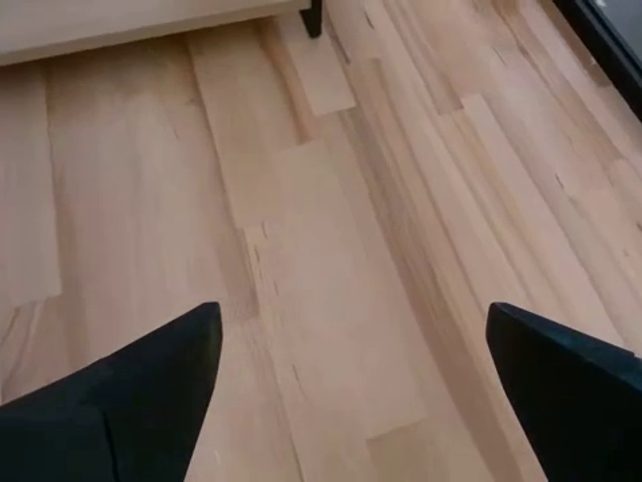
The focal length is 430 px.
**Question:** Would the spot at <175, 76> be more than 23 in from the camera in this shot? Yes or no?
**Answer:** no

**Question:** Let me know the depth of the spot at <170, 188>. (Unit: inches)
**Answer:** approximately 14.4 in

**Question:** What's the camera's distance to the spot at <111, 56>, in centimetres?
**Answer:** approximately 41.9 cm

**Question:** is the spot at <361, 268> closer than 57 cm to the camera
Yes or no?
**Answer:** yes

